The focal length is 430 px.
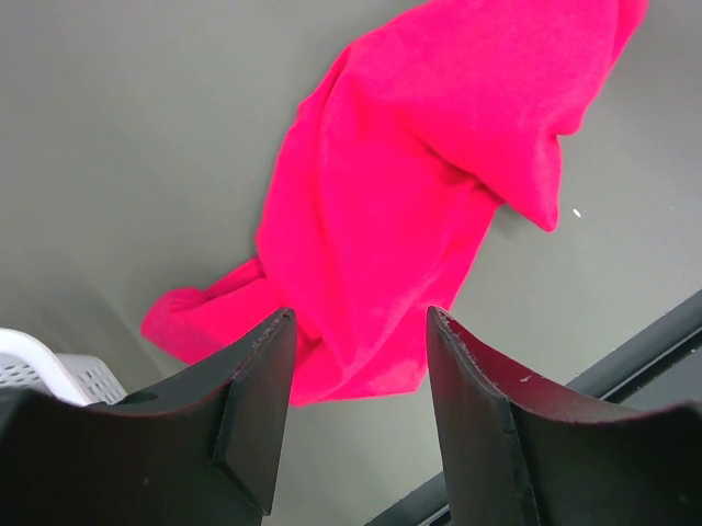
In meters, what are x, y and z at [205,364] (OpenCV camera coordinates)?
(-0.034, 0.023, 0.096)

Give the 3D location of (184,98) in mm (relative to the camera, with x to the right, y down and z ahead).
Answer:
(-138, -133, 341)

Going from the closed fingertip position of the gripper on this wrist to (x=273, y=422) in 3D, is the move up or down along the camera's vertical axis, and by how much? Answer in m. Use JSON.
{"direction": "down", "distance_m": 0.024}

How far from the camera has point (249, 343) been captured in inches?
4.30

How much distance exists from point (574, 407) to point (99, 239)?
0.366 m

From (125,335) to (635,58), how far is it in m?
0.485

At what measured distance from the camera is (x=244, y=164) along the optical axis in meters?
0.345

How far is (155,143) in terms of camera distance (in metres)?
0.340

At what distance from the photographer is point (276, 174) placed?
342mm

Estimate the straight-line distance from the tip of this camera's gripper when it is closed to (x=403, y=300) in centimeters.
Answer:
18.0

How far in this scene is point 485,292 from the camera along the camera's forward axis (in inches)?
14.15

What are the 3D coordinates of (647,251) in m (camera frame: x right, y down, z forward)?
(0.252, -0.011, 0.367)

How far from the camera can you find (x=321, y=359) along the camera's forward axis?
30.9 cm

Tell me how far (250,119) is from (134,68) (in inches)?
3.95

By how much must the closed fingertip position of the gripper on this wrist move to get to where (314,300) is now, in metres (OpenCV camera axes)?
(-0.033, 0.009, 0.172)

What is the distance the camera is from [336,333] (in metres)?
0.302

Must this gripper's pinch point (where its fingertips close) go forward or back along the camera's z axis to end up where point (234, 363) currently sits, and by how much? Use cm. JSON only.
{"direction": "back", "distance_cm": 5.4}

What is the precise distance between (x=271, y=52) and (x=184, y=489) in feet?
1.149

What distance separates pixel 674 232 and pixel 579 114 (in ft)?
0.519

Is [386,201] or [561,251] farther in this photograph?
[561,251]

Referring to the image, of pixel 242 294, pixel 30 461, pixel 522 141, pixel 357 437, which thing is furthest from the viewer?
pixel 357 437

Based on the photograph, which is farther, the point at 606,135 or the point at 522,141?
the point at 606,135

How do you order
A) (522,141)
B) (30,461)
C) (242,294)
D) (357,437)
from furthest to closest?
(357,437)
(242,294)
(522,141)
(30,461)

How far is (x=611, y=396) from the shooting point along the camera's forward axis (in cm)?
37.3

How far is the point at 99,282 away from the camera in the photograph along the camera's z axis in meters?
0.340

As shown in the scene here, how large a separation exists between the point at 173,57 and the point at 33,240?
0.184 metres

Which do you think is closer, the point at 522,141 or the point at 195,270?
the point at 522,141
